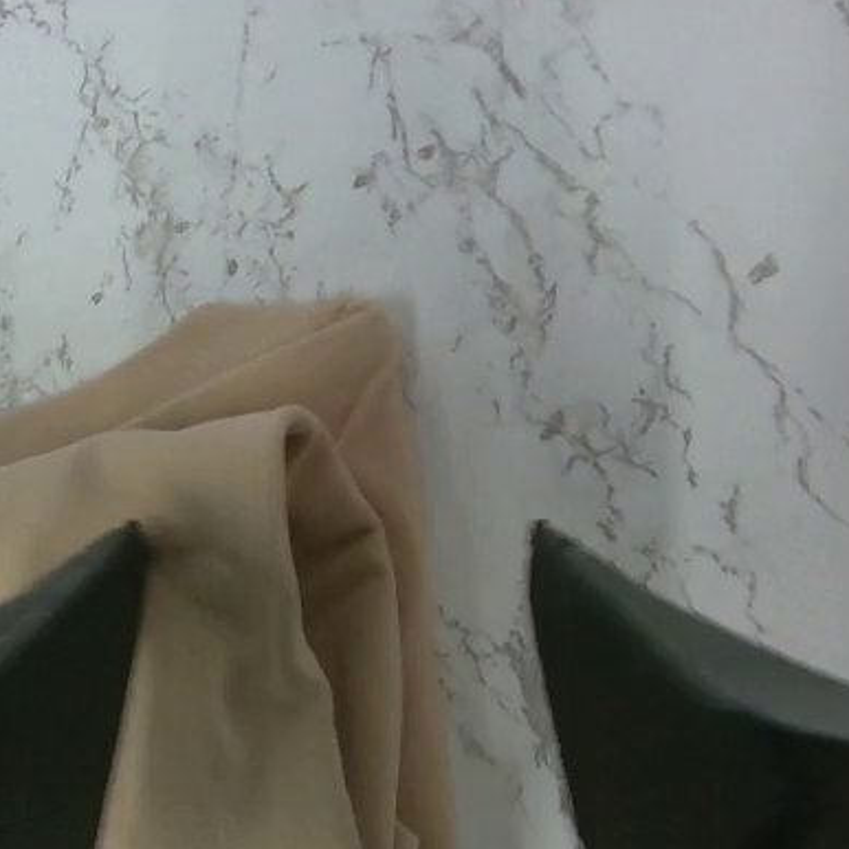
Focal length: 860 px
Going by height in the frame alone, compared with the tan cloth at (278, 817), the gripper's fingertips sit higher.
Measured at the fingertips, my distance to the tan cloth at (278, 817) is 43mm.
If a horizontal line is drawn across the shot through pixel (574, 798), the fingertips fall above it.
